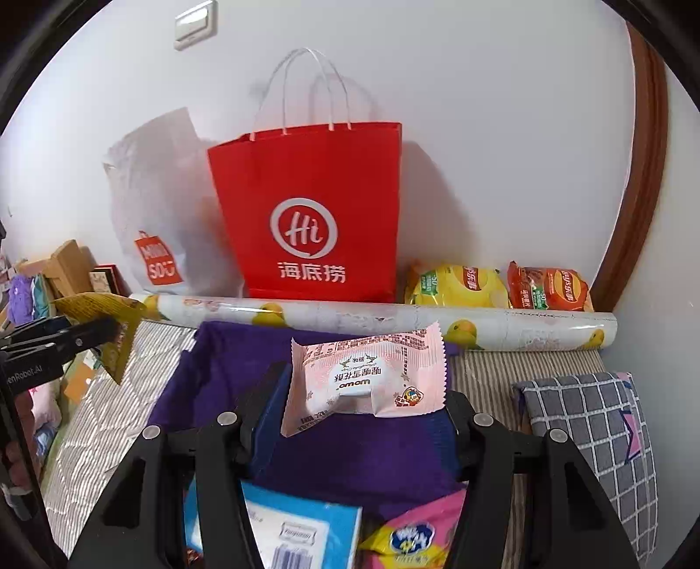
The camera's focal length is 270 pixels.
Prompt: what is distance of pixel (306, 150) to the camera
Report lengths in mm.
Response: Approximately 248 millimeters.

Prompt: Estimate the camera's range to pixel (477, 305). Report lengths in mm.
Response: Roughly 371 millimeters from the viewpoint.

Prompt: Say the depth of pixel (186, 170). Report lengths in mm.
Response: It's roughly 285 millimeters from the lens.

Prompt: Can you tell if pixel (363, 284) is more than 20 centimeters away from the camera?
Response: yes

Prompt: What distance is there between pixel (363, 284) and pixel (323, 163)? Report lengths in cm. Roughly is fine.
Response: It's about 16 centimeters.

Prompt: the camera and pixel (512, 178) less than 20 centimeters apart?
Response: no

